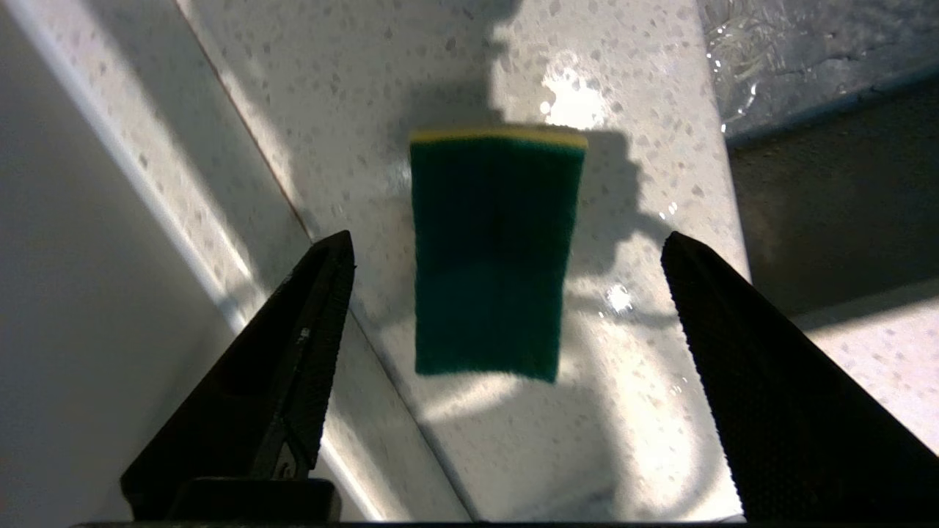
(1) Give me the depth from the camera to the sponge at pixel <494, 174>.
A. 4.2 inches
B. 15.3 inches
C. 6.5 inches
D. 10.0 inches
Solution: C.
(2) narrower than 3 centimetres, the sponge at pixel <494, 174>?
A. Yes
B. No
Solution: B.
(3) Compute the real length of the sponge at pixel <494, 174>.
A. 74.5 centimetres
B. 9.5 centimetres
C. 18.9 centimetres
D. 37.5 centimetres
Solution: B.
